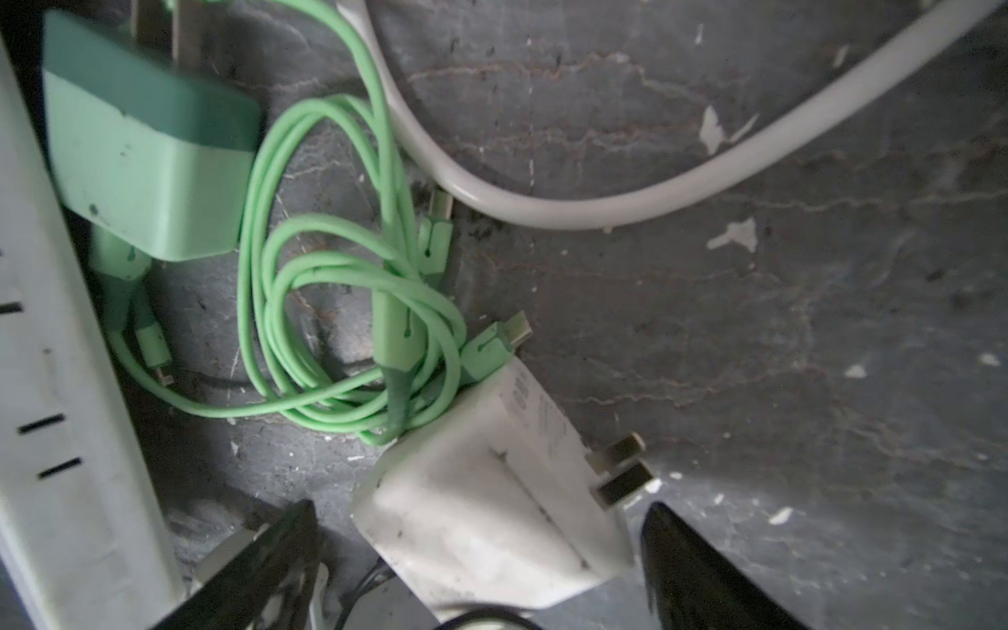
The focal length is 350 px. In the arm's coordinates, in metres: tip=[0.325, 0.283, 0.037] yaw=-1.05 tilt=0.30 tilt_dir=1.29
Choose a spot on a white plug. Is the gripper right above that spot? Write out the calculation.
White plug: pixel (491, 502)
Where the gripper would land: (478, 517)
Error right in the picture ≈ 0.005 m
Error up in the picture ≈ 0.011 m
Picture right, in the arm's axes = (cos(yaw), sin(yaw)) = (cos(-1.05), sin(-1.05)) = (0.498, -0.867)
Picture up, in the arm's axes = (-sin(yaw), cos(yaw)) = (0.867, 0.498)
Move = error right × picture right + error up × picture up = 0.005 × (0.498, -0.867) + 0.011 × (0.867, 0.498) = (0.012, 0.001) m
New position = tip + move = (0.325, 0.283) + (0.012, 0.001) = (0.337, 0.284) m
Distance to move = √(0.012² + 0.001²) = 0.012 m
Lined up (within 0.02 m)? 0.012 < 0.02, so yes
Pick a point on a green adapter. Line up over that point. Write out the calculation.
Green adapter: pixel (142, 163)
Where the gripper would land: (478, 517)
Error right in the picture ≈ -0.081 m
Error up in the picture ≈ 0.083 m
Picture right, in the arm's axes = (cos(yaw), sin(yaw)) = (cos(-1.05), sin(-1.05)) = (0.498, -0.867)
Picture up, in the arm's axes = (-sin(yaw), cos(yaw)) = (0.867, 0.498)
Move = error right × picture right + error up × picture up = -0.081 × (0.498, -0.867) + 0.083 × (0.867, 0.498) = (0.032, 0.112) m
New position = tip + move = (0.325, 0.283) + (0.032, 0.112) = (0.357, 0.395) m
Distance to move = √(0.032² + 0.112²) = 0.116 m
Lined up before moving (within 0.02 m)? 0.116 ≥ 0.02, so no
